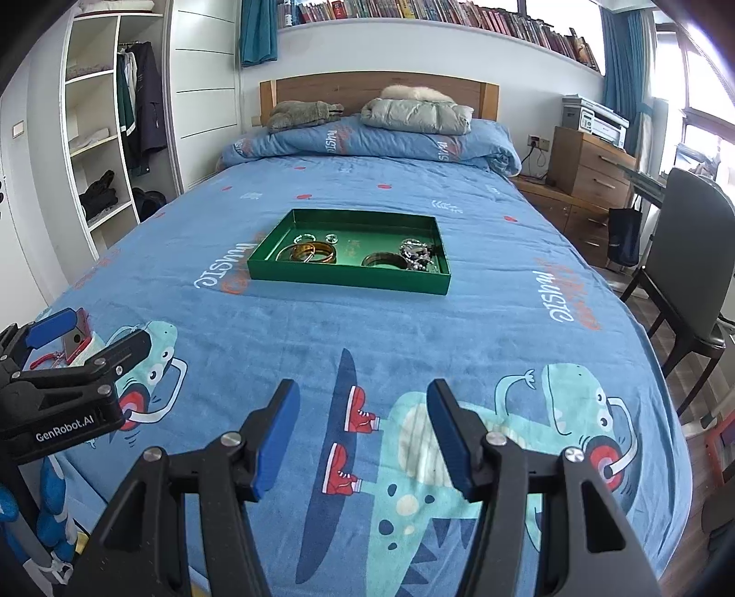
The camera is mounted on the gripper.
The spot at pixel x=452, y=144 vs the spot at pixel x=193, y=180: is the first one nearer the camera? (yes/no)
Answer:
yes
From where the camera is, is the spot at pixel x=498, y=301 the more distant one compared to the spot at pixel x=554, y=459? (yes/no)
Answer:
yes
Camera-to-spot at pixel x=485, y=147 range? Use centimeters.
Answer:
112.4cm
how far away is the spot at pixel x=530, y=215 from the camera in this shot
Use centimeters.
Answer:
73.7cm
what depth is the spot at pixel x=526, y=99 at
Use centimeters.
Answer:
122.6cm
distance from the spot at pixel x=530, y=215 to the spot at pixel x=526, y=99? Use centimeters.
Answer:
130.3cm
